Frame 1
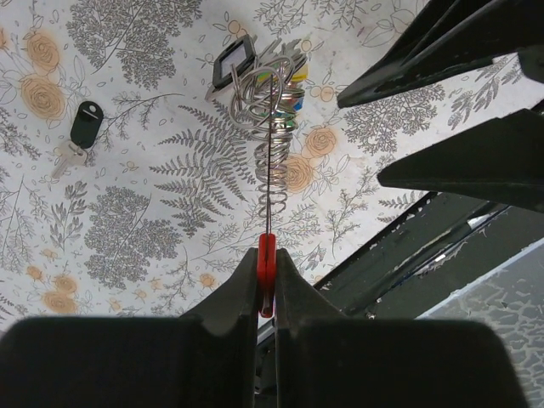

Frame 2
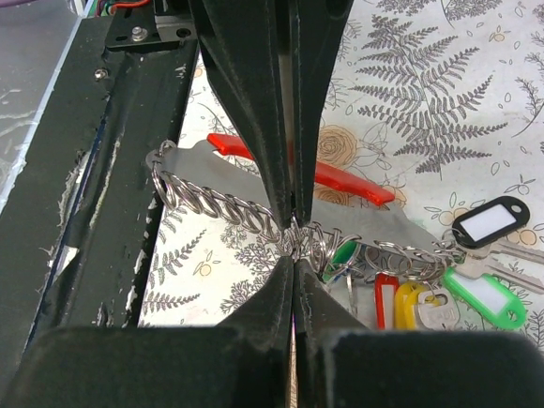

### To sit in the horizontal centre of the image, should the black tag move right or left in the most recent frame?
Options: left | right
left

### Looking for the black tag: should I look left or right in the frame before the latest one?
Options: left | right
left

